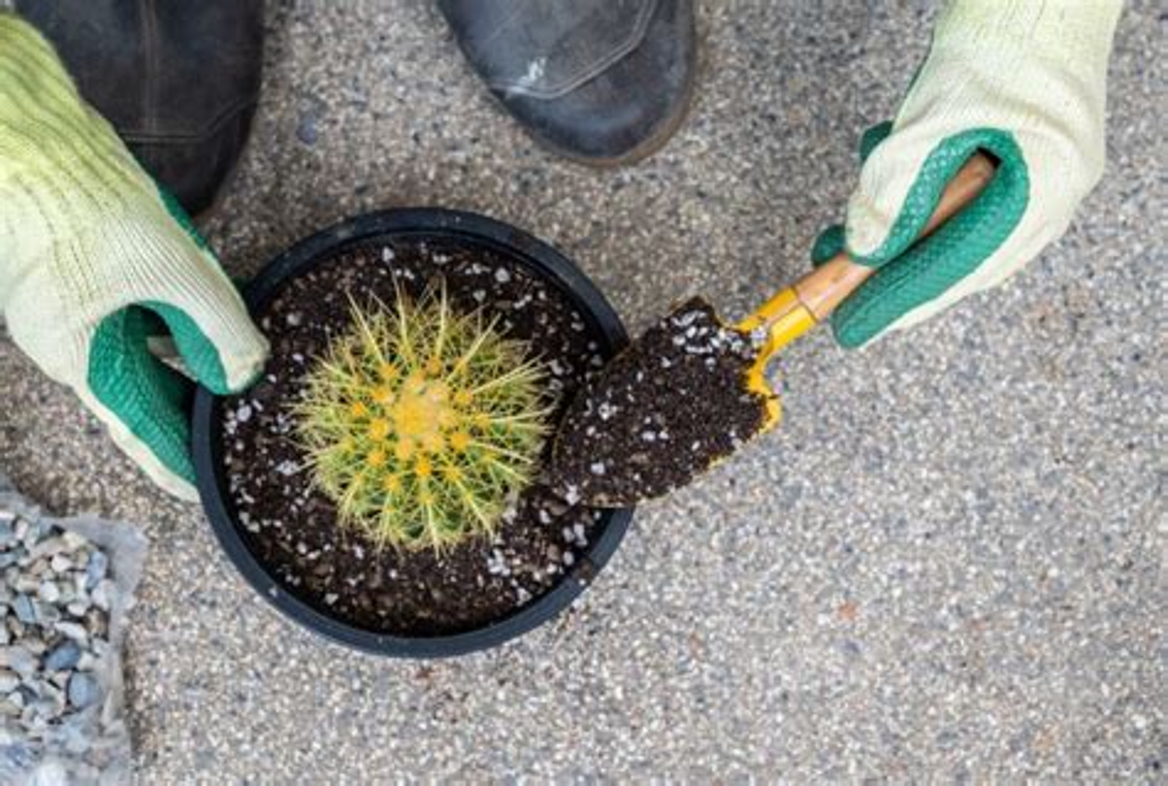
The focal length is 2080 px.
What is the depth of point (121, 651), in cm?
92.5
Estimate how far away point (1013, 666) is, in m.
0.93
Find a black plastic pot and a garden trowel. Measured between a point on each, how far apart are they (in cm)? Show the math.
Black plastic pot: at (301, 267), depth: about 83.5 cm
Garden trowel: at (701, 380), depth: about 79.2 cm
Offset in the image plane: about 16.5 cm
Depth offset = 83.5 - 79.2 = 4.3 cm
Total distance = sqrt(offset in the image plane^2 + depth offset^2) = sqrt(16.5^2 + 4.3^2) = 17.1 cm
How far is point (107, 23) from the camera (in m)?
0.86
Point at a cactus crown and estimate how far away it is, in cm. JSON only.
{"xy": [422, 422], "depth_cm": 73.3}
